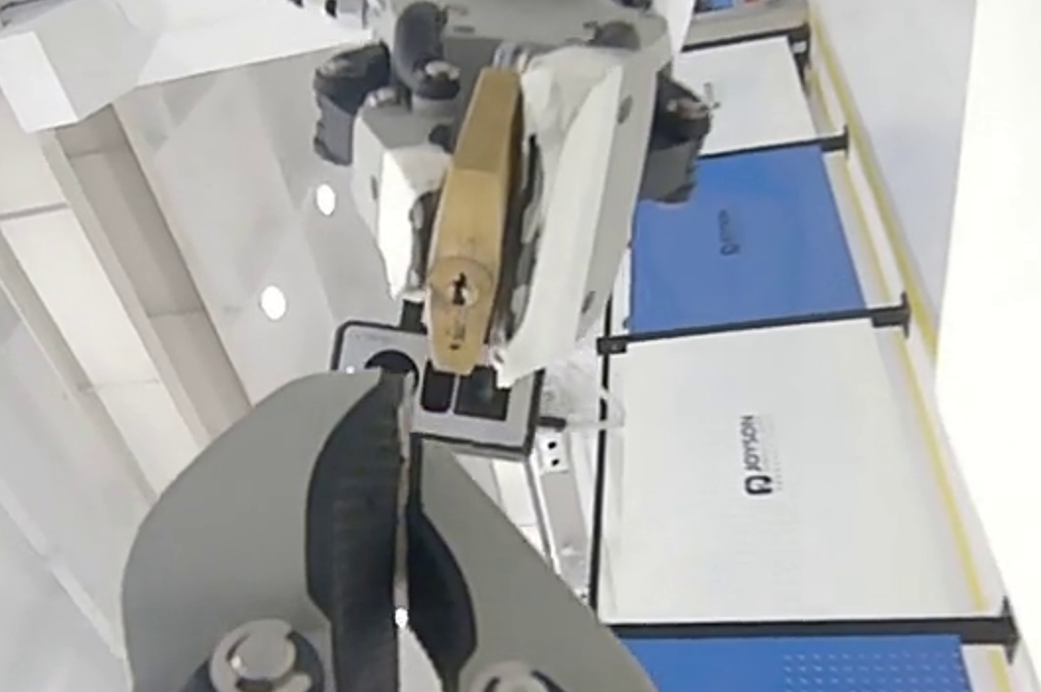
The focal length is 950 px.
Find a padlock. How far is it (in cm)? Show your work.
Position in the image: (473, 227)
Edges: (449, 371), (497, 68)
Span in the image = √((497 − 449)² + (371 − 68)²) = 307 px
True span ≈ 5.1 cm
Depth = focal length × true span / span in the image = 950 × 5.1 / 307 = 15.8 cm
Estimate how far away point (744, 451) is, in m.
3.103
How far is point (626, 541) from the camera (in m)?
2.962
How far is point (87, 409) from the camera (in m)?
3.925
